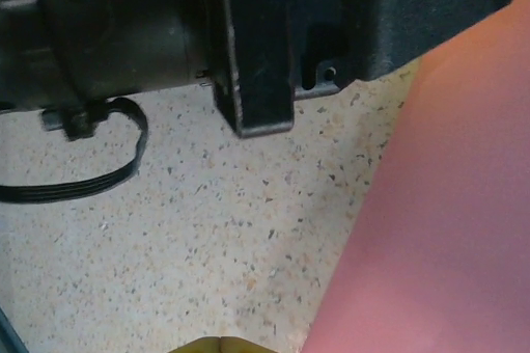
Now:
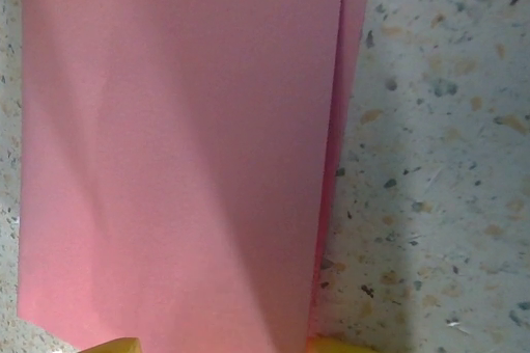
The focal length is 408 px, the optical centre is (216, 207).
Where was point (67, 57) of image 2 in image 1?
[388, 326]
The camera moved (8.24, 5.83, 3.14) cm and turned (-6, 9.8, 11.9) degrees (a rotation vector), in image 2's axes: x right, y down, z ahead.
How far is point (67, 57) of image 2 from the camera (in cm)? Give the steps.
In image 1: (388, 326)
Lens distortion: small
With the camera's turn undone = (388, 326) rotated by (6, -9.8, -11.9) degrees = (323, 248)
Disparity in x = 323 - 67 = 256 px
Pixels from centre = 323 - 216 = 107 px
Depth = (focal length * move right - pixels from centre * move ahead) / disparity = (408 * 8.24 - 107 * 3.14) / 256 = (3361.92 - 335.98) / 256 = 3025.94 / 256 = 11.8 cm
